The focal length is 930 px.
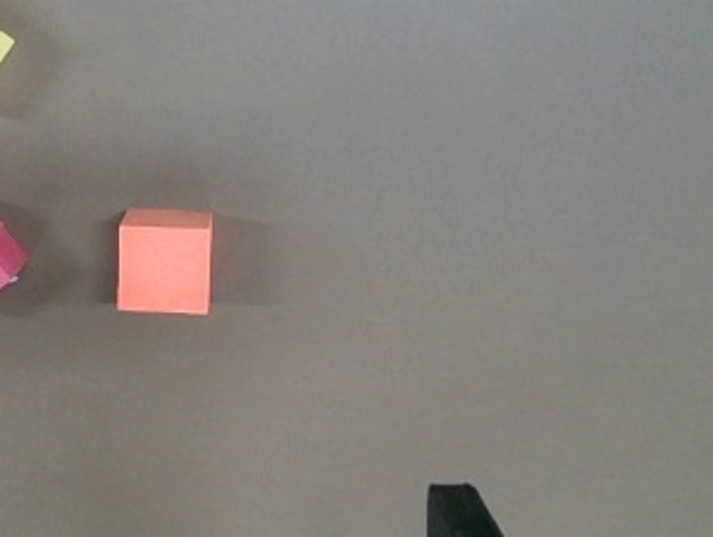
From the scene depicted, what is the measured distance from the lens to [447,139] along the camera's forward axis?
67.6 centimetres

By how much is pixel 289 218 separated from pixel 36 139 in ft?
0.63

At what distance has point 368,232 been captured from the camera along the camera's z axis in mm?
688

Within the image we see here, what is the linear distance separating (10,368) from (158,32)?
27.9 centimetres

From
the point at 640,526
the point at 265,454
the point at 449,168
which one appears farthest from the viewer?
the point at 640,526

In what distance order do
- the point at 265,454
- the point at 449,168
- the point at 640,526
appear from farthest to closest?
the point at 640,526
the point at 265,454
the point at 449,168

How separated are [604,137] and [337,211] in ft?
0.65

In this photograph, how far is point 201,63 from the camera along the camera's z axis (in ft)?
2.10

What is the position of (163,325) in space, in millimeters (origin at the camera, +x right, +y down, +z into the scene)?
(-145, 43, 689)

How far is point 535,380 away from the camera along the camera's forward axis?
0.74 m

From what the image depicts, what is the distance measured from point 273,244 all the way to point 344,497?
8.26 inches

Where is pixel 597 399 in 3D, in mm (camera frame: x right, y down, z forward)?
(178, 97, 746)

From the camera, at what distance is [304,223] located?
26.79 inches

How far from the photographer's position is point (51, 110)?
635mm

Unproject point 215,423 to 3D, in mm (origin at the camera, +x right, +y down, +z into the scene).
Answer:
(-109, 118, 715)

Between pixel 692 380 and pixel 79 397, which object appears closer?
pixel 79 397

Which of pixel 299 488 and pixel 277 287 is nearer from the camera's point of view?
pixel 277 287

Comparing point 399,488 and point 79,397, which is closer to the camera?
point 79,397

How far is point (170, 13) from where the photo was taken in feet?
2.06

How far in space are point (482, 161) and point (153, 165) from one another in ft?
0.78

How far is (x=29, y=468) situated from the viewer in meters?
0.71

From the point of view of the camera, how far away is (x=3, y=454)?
702mm

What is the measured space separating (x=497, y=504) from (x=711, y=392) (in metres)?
0.18
